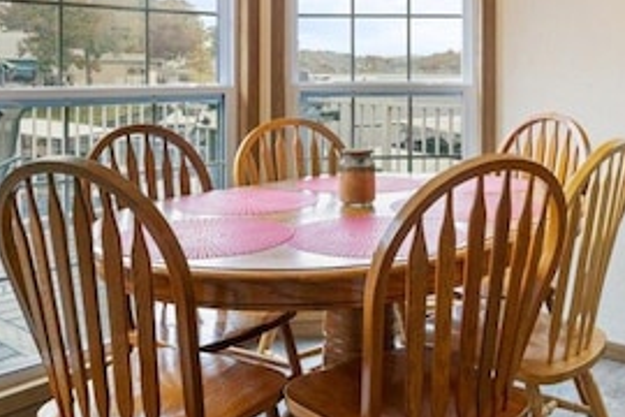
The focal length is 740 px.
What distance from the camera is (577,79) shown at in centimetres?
283

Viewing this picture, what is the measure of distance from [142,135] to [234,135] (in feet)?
2.01

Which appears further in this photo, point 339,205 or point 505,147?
point 505,147

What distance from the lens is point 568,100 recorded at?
9.41 ft

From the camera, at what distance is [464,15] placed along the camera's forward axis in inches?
121

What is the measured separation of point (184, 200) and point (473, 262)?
1082mm

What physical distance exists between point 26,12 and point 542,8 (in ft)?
6.38

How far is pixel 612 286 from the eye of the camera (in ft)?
9.44

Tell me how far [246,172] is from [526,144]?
1.03m

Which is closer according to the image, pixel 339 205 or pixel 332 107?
pixel 339 205

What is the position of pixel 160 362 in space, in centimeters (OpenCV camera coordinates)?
(-35, 35, 183)

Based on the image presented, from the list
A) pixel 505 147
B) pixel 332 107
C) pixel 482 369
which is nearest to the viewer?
pixel 482 369

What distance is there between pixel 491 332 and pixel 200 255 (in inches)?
23.4

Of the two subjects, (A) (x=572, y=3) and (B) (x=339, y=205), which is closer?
(B) (x=339, y=205)

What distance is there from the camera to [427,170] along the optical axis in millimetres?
3194

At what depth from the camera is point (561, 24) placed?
2.83 meters

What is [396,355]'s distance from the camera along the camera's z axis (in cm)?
181

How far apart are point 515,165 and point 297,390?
67 cm

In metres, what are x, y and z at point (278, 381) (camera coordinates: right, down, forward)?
(-0.07, 0.36, 1.68)

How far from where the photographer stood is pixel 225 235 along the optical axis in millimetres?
1720

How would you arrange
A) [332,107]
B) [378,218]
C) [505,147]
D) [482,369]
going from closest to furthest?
[482,369] → [378,218] → [505,147] → [332,107]

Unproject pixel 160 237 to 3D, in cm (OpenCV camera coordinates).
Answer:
(-26, 4, 131)

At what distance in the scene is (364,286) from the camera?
1434mm
